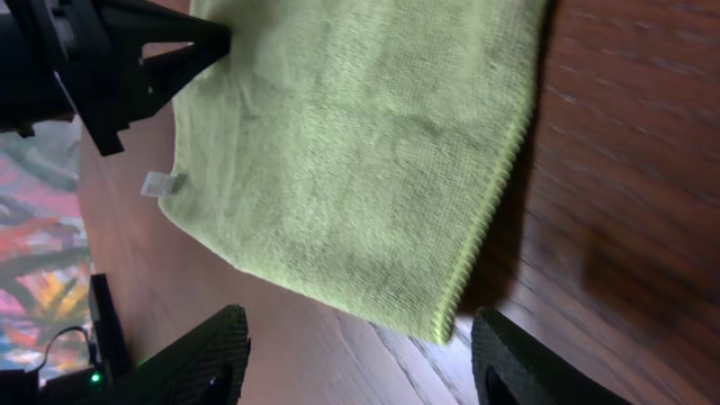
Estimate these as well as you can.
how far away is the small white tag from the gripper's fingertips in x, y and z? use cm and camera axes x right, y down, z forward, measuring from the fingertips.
(-17.6, -4.9, 22.9)
